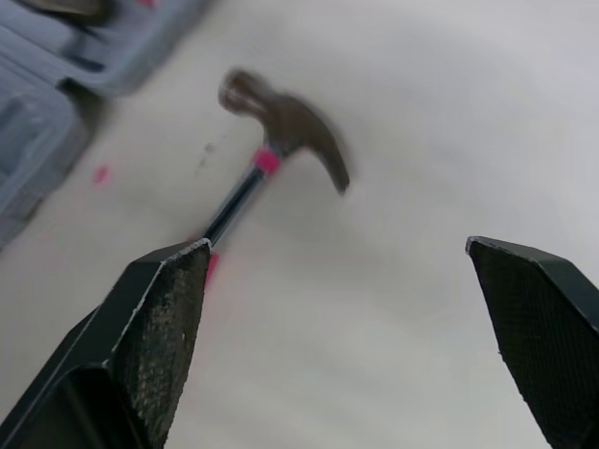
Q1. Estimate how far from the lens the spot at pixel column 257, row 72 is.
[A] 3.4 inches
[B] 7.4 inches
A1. [B]

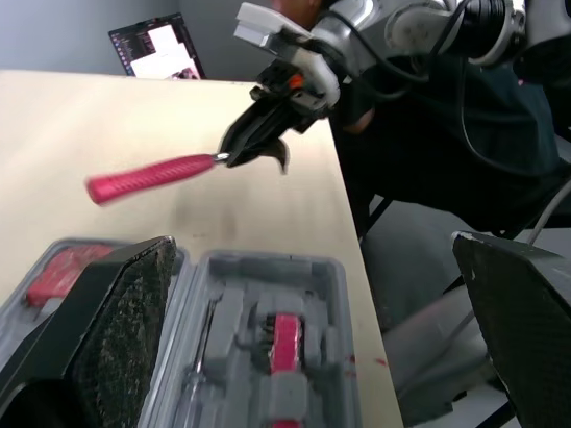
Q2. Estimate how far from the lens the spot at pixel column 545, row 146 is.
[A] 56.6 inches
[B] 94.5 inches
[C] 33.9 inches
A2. [C]

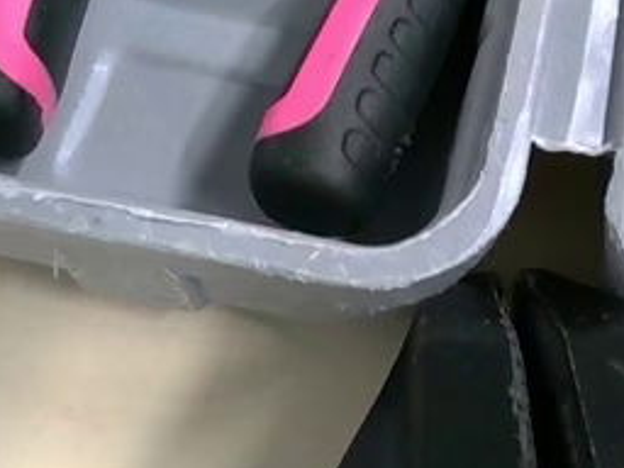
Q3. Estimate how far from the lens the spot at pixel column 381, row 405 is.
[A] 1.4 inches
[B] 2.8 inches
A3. [B]

